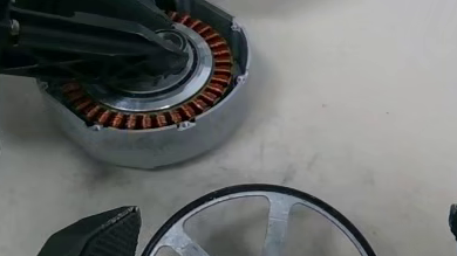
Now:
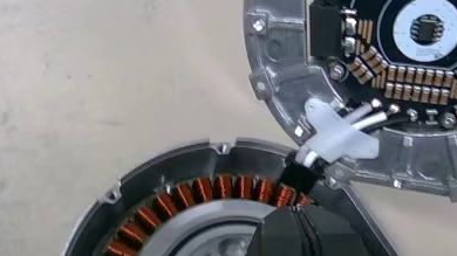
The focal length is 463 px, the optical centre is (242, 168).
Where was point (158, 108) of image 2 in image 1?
hidden
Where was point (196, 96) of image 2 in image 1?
hidden
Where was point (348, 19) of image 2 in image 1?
out of view
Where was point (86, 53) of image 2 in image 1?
out of view
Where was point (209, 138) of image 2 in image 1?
hidden
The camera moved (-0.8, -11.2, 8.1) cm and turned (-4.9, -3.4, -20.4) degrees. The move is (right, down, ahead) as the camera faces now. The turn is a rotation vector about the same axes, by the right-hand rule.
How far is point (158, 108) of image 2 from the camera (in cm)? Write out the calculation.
Match in image 1: hidden, so can't triangulate
Depth by eye ≈ 16.9 cm
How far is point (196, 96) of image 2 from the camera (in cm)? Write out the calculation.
Match in image 1: hidden, so can't triangulate
Depth by eye ≈ 17.4 cm
